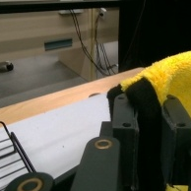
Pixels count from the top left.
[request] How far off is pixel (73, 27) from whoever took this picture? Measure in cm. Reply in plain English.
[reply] The estimated depth of pixel (73, 27) from the camera is 155.7 centimeters.
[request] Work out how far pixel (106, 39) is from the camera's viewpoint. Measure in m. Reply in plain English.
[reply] From the lens, pixel (106, 39) is about 1.710 meters away.
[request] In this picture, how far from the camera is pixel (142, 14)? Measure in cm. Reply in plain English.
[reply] Pixel (142, 14) is at a depth of 140.8 centimeters.
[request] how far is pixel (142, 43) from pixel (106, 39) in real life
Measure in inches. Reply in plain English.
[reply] From pixel (106, 39) to pixel (142, 43) it is 12.4 inches.
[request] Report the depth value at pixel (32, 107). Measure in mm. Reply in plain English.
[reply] In camera coordinates, pixel (32, 107) has a depth of 515 millimeters.
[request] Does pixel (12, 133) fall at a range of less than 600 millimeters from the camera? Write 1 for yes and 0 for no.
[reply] 1
